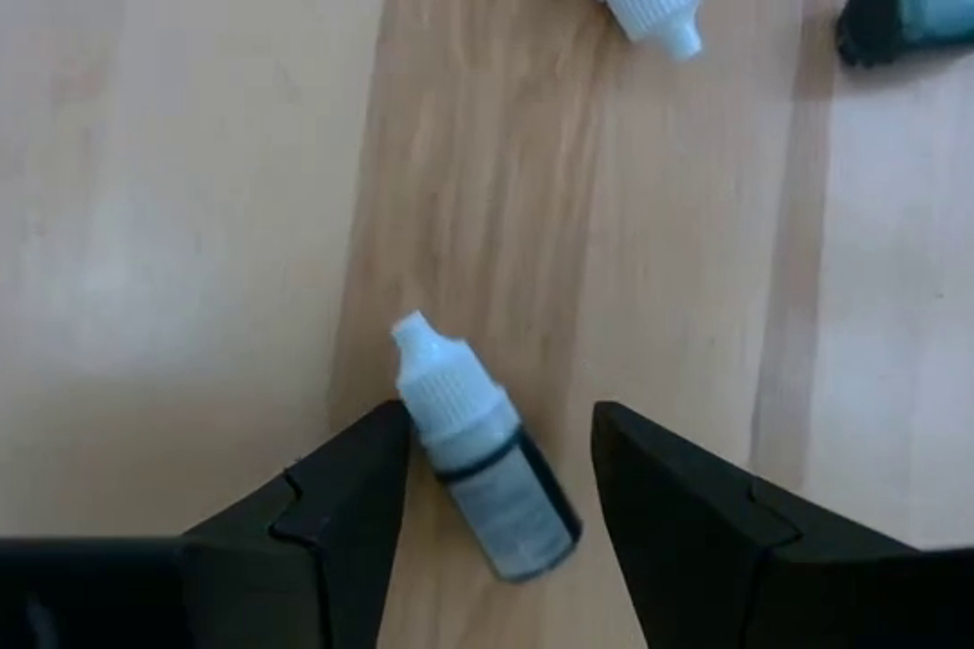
Input: Of the white cap at column 451, row 395 or the small dark food coloring bottle at column 884, row 27, which would a left-moving sweep hit last?
1: the small dark food coloring bottle 2: the white cap
Output: 2
Input: Tallying items from right to left across the image, does the white cap at column 451, row 395 get tallied before the small dark food coloring bottle at column 884, row 27?
1: yes 2: no
Output: 2
